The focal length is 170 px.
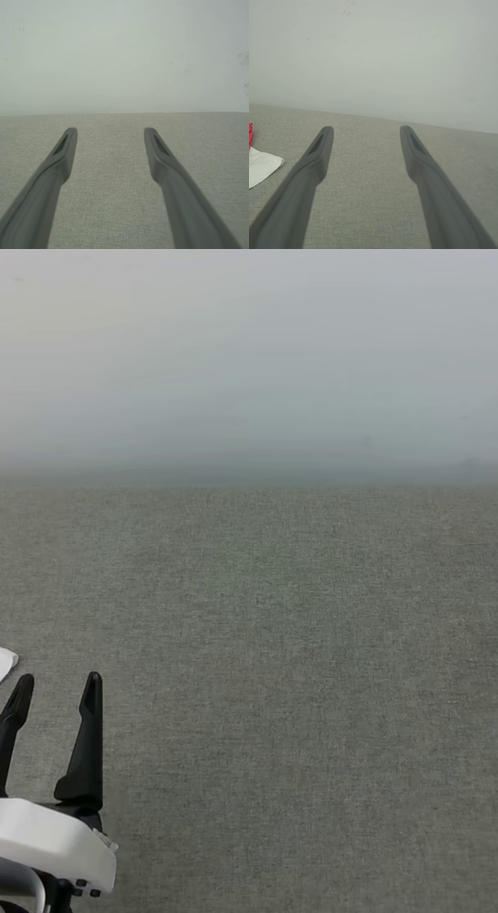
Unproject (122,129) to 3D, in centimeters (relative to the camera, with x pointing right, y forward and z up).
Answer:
(-0.6, 41.6, -1.2)

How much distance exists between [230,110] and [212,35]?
0.924ft

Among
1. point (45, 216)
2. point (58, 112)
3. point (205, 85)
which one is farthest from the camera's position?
point (58, 112)

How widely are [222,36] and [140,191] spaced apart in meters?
0.528

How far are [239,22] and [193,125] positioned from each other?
0.354 metres

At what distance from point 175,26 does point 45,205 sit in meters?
0.592

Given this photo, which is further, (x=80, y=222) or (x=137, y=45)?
(x=137, y=45)

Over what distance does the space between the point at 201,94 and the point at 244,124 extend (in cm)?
22.4

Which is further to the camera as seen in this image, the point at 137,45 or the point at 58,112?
the point at 58,112

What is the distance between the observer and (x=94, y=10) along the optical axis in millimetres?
504

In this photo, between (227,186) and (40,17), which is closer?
(227,186)

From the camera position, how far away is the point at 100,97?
0.658m

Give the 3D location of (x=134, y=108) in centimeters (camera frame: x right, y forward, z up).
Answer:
(4.0, 67.4, 6.1)

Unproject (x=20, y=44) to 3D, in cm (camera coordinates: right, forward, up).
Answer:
(-37.2, 56.5, 28.7)

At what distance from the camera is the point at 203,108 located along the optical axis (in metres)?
0.658

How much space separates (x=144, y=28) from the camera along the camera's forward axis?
52.5 cm

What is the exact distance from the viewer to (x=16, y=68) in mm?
613

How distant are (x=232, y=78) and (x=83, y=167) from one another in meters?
0.571

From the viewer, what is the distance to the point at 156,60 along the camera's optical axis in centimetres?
57.4

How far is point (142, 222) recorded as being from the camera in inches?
9.10

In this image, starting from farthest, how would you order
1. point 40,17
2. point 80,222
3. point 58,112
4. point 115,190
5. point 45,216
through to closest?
point 58,112 > point 40,17 > point 115,190 > point 80,222 > point 45,216

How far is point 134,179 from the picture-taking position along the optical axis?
0.946ft

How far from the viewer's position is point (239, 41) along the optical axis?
0.531 m
